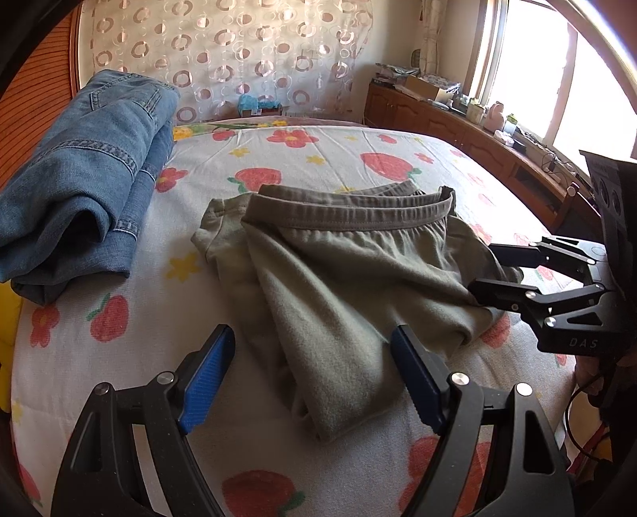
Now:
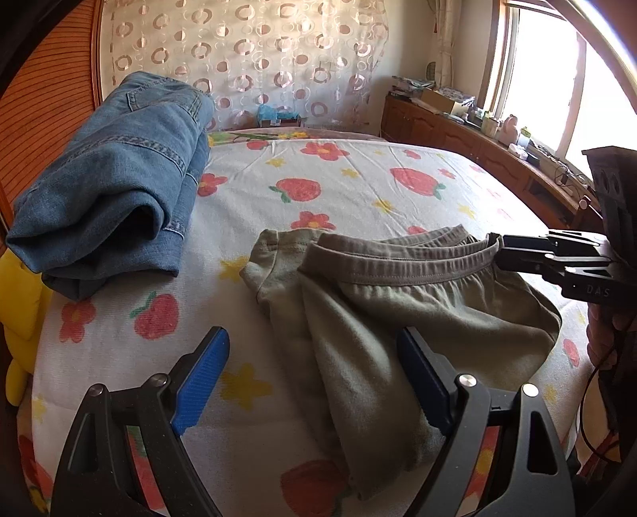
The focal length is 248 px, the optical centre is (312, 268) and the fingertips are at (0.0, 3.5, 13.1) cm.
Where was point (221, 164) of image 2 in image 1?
[184, 157]
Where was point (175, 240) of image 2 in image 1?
[126, 240]
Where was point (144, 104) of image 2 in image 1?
[105, 103]
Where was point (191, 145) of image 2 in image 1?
[145, 142]
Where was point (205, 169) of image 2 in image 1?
[168, 164]
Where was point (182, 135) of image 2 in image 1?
[134, 133]
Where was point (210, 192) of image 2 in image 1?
[168, 187]
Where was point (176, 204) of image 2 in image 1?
[127, 203]
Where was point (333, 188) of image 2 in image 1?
[295, 176]
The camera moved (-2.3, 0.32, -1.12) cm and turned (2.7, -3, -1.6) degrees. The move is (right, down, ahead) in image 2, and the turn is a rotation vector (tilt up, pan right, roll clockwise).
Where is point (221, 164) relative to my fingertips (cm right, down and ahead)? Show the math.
Same point in image 1: (184, 157)
Lens distortion: too large to triangulate
Estimated depth ≈ 25.6 cm
Right of the camera ≈ -10.7 cm
Down from the camera ≈ -12.2 cm
From the fingertips = (right, down, depth) - fingertips = (-10.7, -12.2, 25.6) - (0.0, 3.5, 13.1) = (-10.7, -15.7, 12.5) cm
Would closing now pinch that exact spot? no
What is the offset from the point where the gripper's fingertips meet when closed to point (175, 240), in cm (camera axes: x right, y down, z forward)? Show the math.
Same point in image 1: (126, 240)
Lens distortion: too large to triangulate
Estimated depth ≈ 14.2 cm
Right of the camera ≈ -8.9 cm
Down from the camera ≈ -1.8 cm
From the fingertips = (right, down, depth) - fingertips = (-8.9, -1.8, 14.2) - (0.0, 3.5, 13.1) = (-8.9, -5.3, 1.1) cm
Would closing now pinch that exact spot? no
